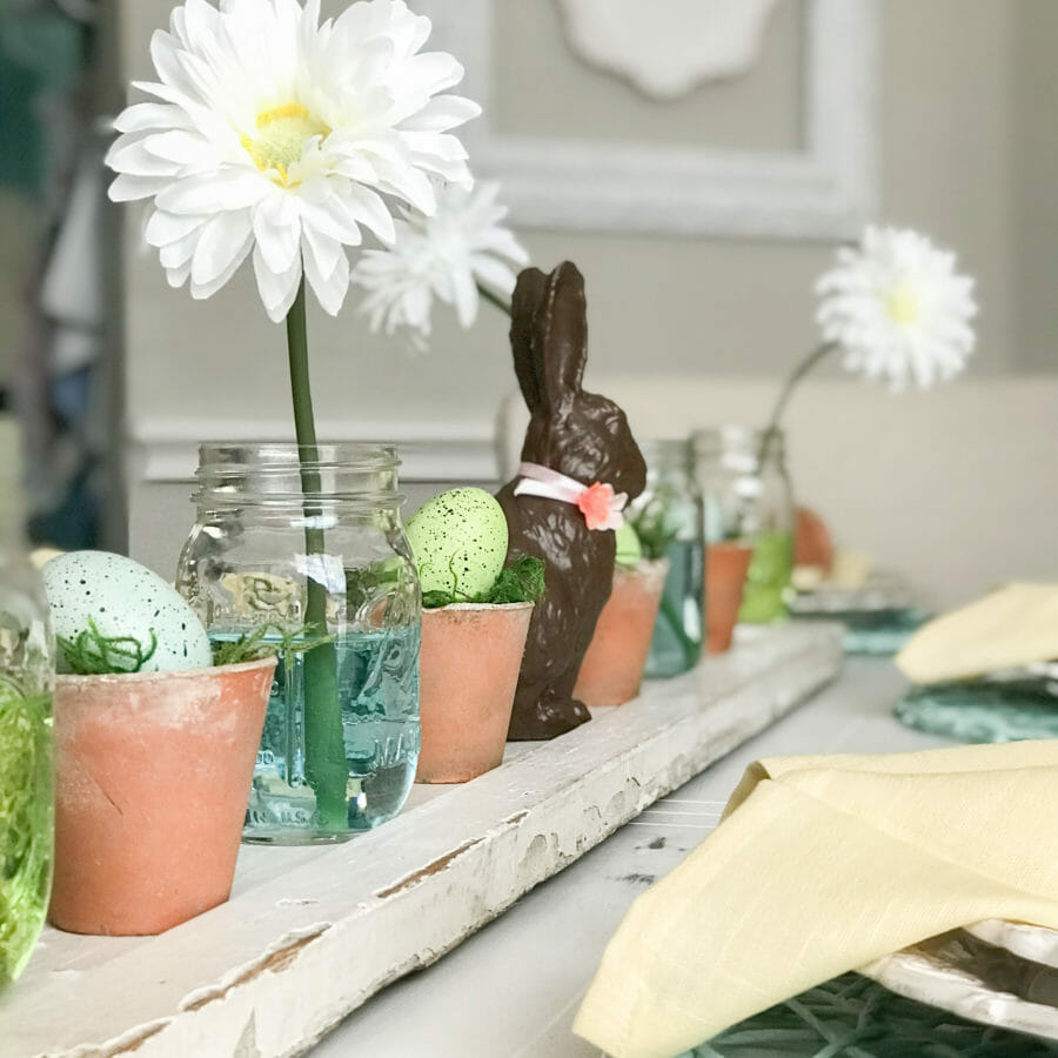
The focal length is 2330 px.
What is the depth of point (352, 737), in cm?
76.9
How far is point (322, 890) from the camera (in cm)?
69.6
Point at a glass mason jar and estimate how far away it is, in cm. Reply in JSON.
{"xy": [321, 624], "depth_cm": 75.4}
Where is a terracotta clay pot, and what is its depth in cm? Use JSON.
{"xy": [152, 792], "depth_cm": 67.2}
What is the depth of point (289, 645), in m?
0.740
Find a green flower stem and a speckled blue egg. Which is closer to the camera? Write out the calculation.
Green flower stem: at (315, 609), depth ≈ 75.4 cm
Speckled blue egg: at (124, 609), depth ≈ 68.3 cm
Depths: 68.3 < 75.4
Closer: speckled blue egg
